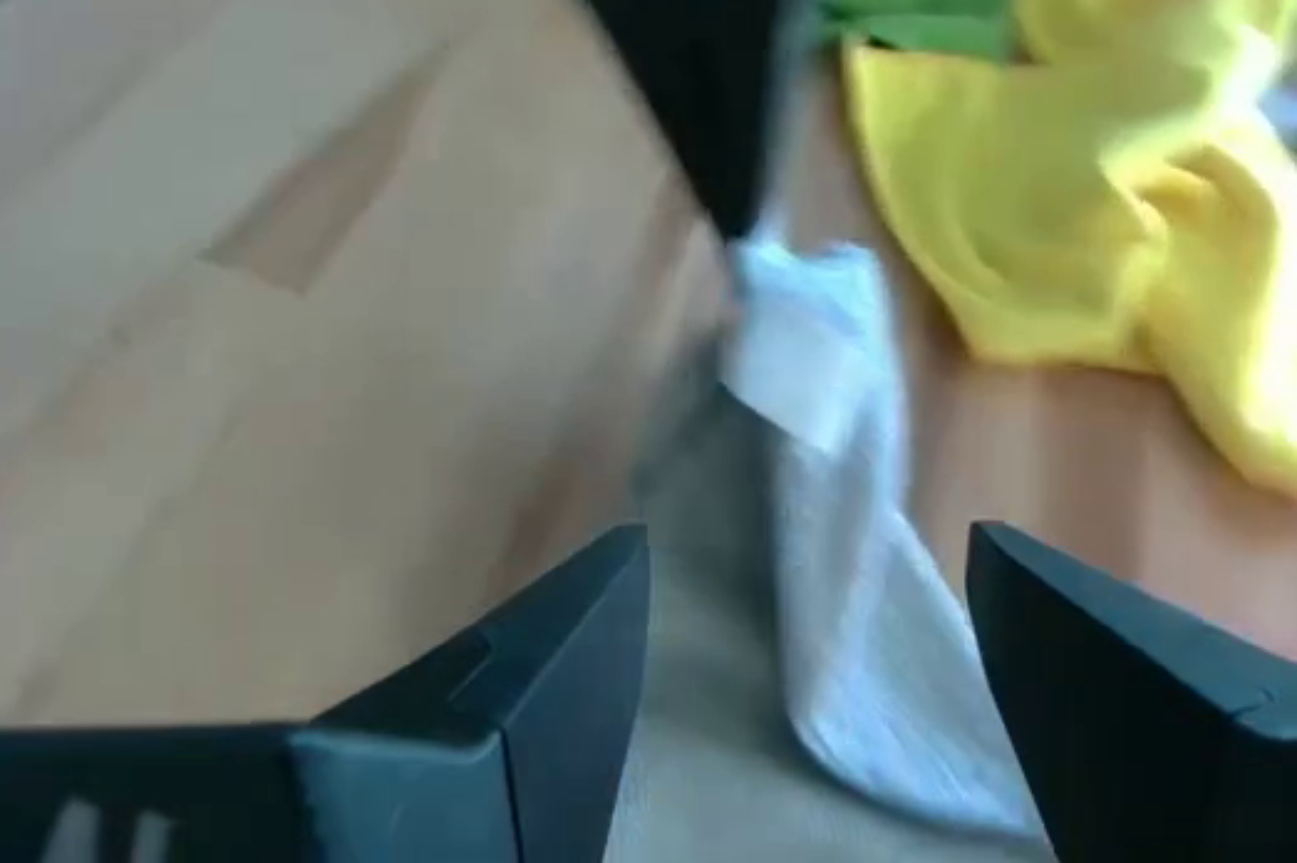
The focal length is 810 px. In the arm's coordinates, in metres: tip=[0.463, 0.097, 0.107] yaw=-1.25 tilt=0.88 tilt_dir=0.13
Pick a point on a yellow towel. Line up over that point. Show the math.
Yellow towel: at (1109, 216)
Where the gripper would land: (673, 701)
Gap right in the image ≈ 0.138 m
Gap up in the image ≈ 0.159 m
Image right, in the arm's axes = (cos(yaw), sin(yaw)) = (cos(-1.25), sin(-1.25)) = (0.315, -0.949)
Image up, in the arm's axes = (-sin(yaw), cos(yaw)) = (0.949, 0.315)
Move = gap right * image right + gap up * image up = 0.138 * (0.315, -0.949) + 0.159 * (0.949, 0.315) = (0.194, -0.081) m
New position = tip + move = (0.463, 0.097) + (0.194, -0.081) = (0.657, 0.016) m
Distance to move = sqrt(0.194^2 + (-0.081)^2) = 0.210 m
Already lined up (within 0.02 m)? 0.210 >= 0.02, so no
